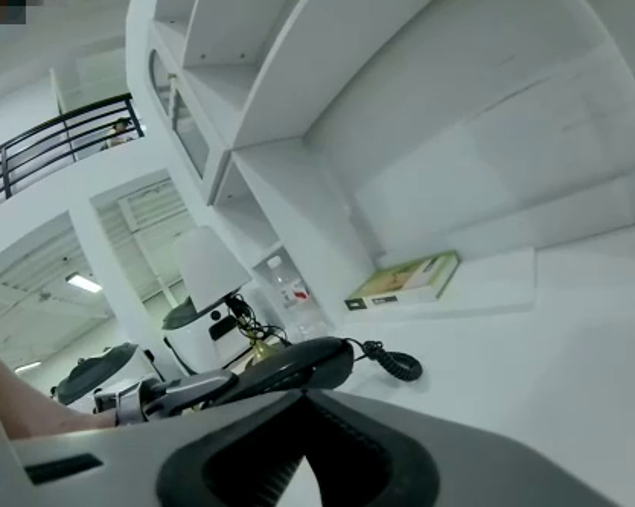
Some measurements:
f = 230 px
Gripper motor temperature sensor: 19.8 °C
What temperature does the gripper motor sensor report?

19.8 °C

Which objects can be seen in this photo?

The photo shows shelving, a lamp, a telephone handset with a coiled cord, a plastic bottle, a flat box or book, a balcony railing and parts of a gripper.

What's the distance from my viewpoint to the handset seen at x=277, y=369? Report lengths in inches.

The camera is separated from the handset seen at x=277, y=369 by 8.3 in.

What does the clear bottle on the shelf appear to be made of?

Transparent plastic

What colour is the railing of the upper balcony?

The railing of the upper balcony is black.

Straight-line distance, the handset seen at x=277, y=369 to the spot at x=175, y=389? Report lengths in inches.

The estimated distance from the spot at x=175, y=389 to the handset seen at x=277, y=369 is 4.4 in.

